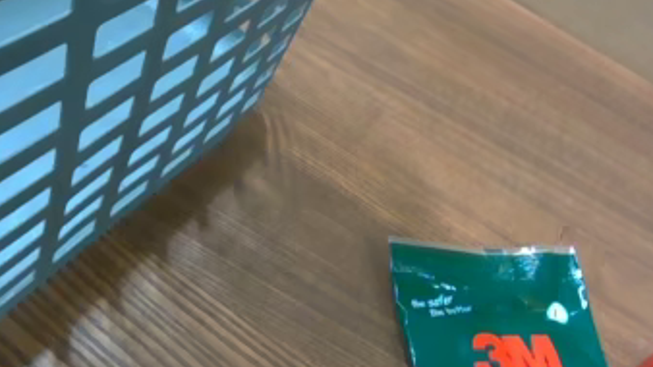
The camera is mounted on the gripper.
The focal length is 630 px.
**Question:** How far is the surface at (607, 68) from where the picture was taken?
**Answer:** 25.8 inches.

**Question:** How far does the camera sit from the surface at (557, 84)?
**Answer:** 23.8 inches.

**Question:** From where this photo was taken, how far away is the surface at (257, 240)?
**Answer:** 15.0 inches.

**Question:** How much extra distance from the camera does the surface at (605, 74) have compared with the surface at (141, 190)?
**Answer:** 13.0 inches.

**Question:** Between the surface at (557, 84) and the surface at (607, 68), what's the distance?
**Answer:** 3.5 inches.

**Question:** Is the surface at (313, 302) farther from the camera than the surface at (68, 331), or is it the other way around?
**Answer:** The surface at (313, 302).

